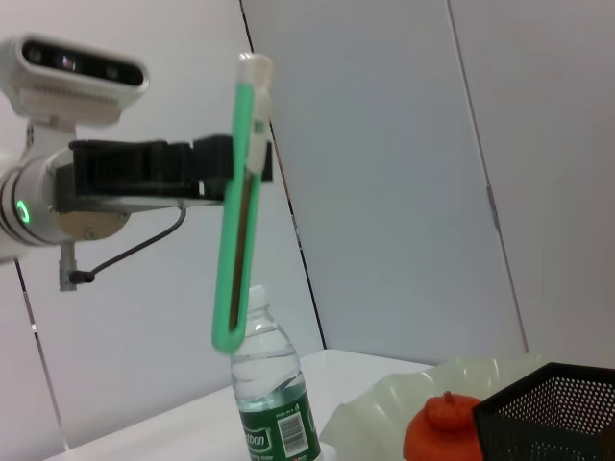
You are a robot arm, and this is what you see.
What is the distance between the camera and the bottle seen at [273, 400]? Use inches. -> 18.8 in
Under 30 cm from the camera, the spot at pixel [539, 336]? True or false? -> false
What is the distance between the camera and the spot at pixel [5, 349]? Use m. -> 0.763 m
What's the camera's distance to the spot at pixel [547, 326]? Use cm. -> 59.2 cm
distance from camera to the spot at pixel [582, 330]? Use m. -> 0.558 m
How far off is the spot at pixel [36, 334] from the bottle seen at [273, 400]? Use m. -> 0.457 m
